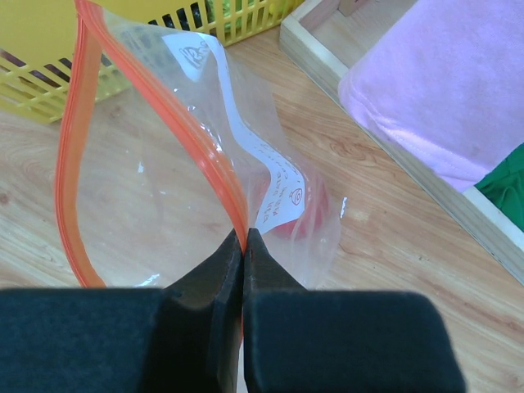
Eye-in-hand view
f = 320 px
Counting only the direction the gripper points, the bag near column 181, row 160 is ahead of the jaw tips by 21 centimeters.
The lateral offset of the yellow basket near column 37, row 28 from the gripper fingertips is 17 centimeters to the left.
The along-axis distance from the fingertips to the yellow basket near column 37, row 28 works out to 19 centimeters.
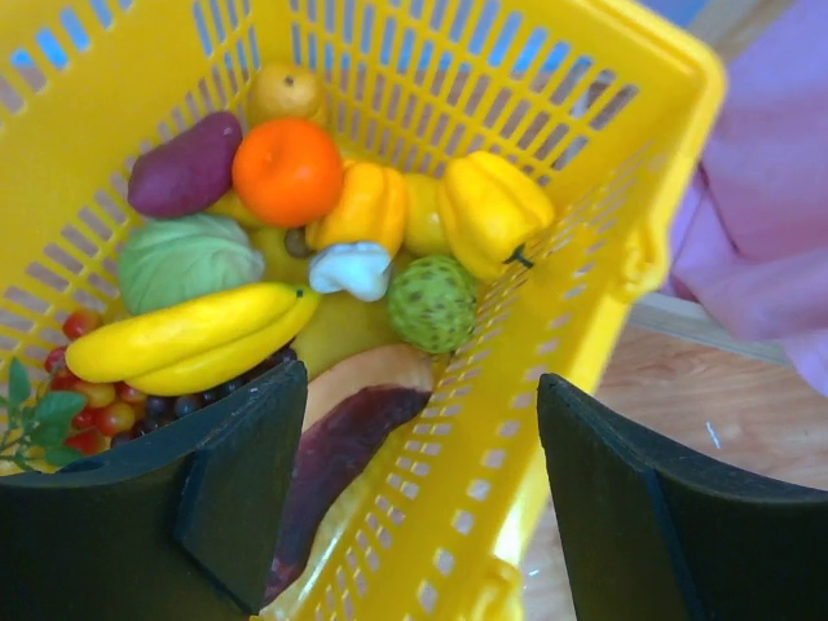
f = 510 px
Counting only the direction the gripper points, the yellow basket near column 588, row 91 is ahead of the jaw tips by 23 centimeters.
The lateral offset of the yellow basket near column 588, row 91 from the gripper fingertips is 10 centimeters to the right.
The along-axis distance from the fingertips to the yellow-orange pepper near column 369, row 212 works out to 21 centimeters.
